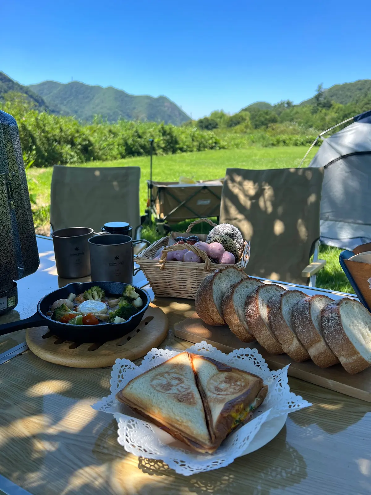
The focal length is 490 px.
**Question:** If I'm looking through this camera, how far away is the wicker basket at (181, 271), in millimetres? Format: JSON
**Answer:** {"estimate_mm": 848}

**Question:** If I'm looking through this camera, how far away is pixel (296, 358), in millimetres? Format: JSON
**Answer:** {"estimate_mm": 638}

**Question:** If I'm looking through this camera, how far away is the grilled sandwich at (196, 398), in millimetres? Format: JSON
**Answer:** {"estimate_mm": 512}

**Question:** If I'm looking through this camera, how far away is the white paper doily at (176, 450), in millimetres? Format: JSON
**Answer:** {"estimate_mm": 474}

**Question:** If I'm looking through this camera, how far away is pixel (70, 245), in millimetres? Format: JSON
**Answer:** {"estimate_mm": 949}

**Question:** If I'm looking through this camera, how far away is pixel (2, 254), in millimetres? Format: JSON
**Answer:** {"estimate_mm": 746}

